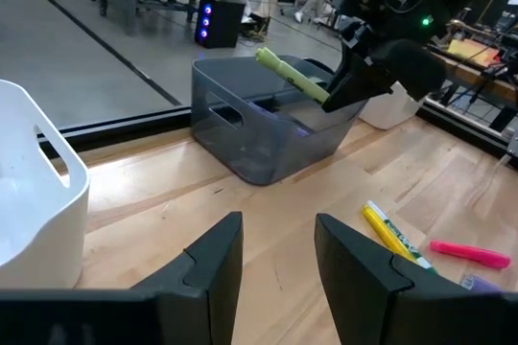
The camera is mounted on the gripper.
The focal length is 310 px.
In the left-right direction, the yellow highlighter seen at (x=388, y=235) is displaced from the claw by 119 mm right.
The planar move that aligns the end effector with the pink marker seen at (x=470, y=253) is 208 mm right and 127 mm down.
Moving straight along its axis, the tool tip reaches the level of the pink marker seen at (x=470, y=253) after 172 mm.
